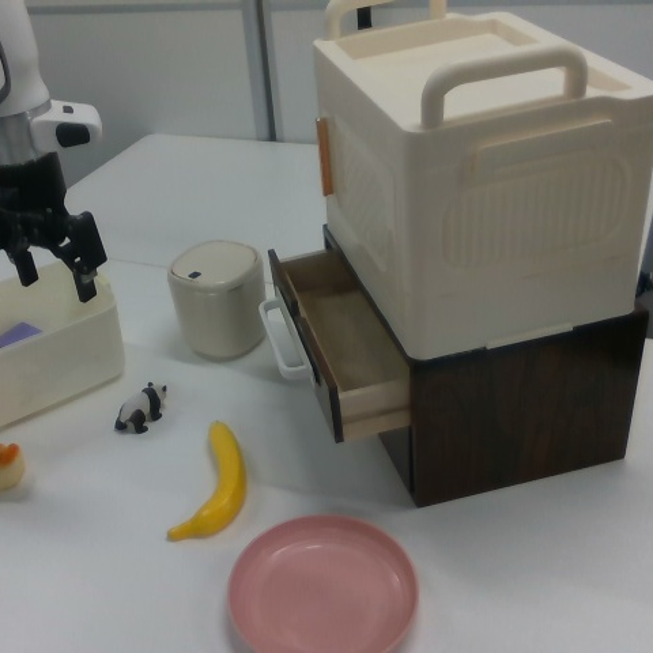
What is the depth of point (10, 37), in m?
0.757
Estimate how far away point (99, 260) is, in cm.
87.7
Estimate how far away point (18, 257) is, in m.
0.936
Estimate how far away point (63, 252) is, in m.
0.874
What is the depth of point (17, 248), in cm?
91.5
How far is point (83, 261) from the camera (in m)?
0.865
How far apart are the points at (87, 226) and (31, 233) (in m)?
0.074
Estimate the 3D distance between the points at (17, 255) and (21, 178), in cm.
13.1
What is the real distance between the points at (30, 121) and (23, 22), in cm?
9.0
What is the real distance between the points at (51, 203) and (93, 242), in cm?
5.8
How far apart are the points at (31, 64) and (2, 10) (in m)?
0.058
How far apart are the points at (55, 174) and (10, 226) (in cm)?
12.1
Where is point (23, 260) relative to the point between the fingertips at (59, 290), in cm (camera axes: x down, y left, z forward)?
-3.4, 4.1, 0.4
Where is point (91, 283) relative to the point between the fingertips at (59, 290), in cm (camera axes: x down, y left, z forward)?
-0.6, -4.4, -3.9
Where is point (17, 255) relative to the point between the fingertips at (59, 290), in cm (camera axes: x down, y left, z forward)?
-4.0, 4.7, -0.5
